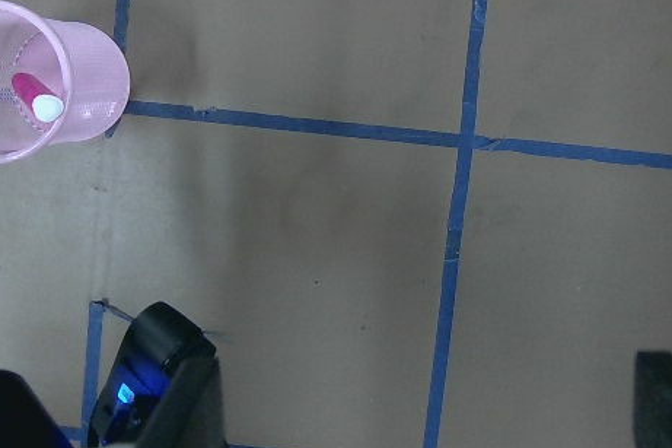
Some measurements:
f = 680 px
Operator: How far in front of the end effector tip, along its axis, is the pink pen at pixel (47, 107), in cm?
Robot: 20.3cm
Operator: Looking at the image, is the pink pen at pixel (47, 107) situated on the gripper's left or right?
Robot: left
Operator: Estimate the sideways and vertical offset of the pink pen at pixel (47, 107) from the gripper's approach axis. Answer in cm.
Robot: left: 18.5cm / up: 4.5cm
